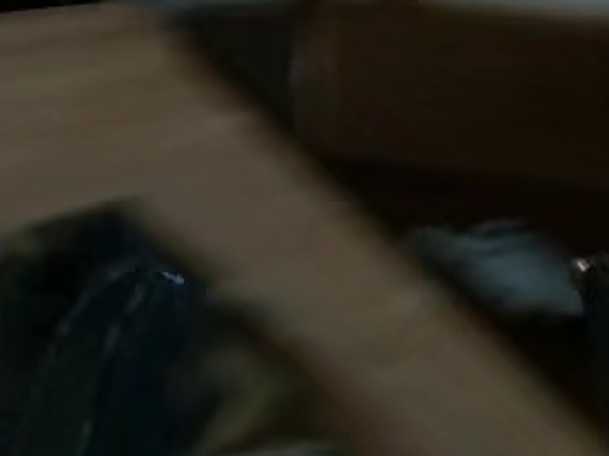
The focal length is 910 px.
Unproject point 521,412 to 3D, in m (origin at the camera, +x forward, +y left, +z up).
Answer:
(0.393, -0.093, -0.079)

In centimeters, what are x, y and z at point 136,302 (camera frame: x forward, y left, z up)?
(9.2, 1.7, -0.7)

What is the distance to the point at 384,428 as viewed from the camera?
321mm

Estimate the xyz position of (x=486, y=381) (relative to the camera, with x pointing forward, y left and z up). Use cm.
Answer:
(40.9, -8.1, -6.8)

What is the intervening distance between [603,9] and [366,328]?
0.261 m

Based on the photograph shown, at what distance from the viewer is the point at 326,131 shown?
570 millimetres

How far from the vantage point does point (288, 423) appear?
350 mm

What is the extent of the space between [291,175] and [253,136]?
0.167ft

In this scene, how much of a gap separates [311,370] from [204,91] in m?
0.323

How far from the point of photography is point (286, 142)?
1.967 ft

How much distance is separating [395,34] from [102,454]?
48.3cm

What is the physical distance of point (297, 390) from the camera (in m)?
0.352

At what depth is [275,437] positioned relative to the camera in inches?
13.64

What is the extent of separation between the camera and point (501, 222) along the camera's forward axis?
550 millimetres

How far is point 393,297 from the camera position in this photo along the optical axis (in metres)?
0.453

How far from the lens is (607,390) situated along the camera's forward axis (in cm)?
10.2

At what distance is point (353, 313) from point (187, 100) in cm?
23.4

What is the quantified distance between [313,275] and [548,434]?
138 mm
